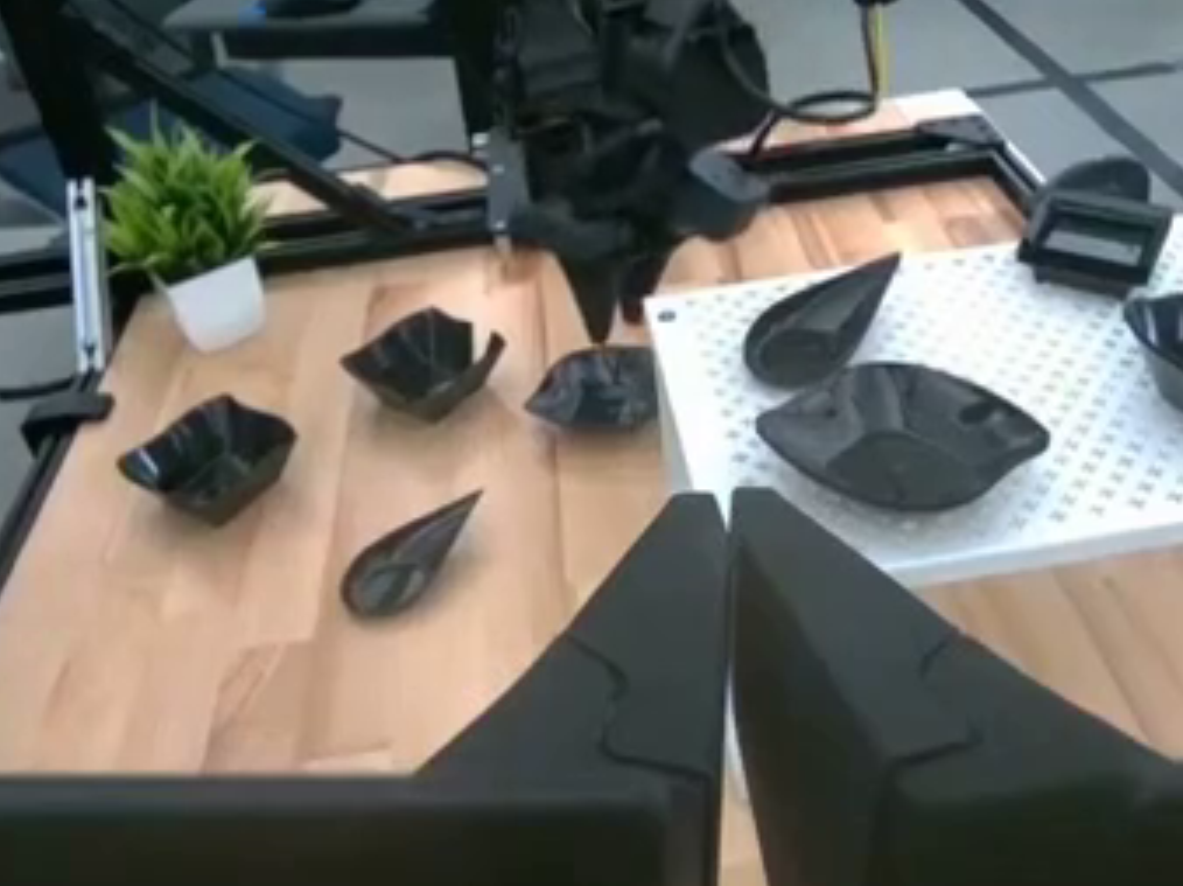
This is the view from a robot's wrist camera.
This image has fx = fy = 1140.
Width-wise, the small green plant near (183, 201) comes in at 0.10 metres.
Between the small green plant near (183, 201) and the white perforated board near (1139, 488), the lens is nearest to the white perforated board.
